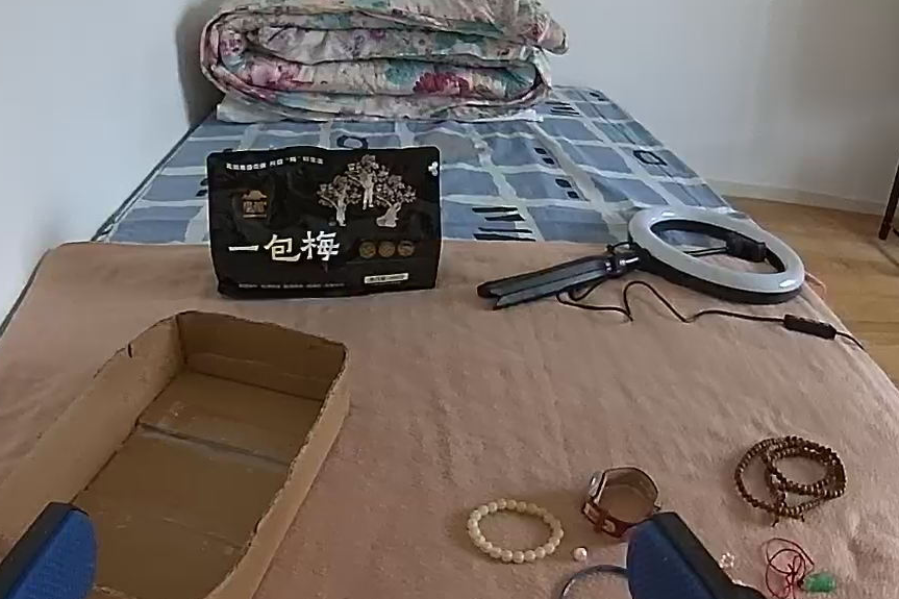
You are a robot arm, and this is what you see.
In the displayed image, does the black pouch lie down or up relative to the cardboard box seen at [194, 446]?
Up

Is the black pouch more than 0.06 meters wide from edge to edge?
Yes

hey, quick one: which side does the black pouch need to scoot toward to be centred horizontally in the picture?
Right

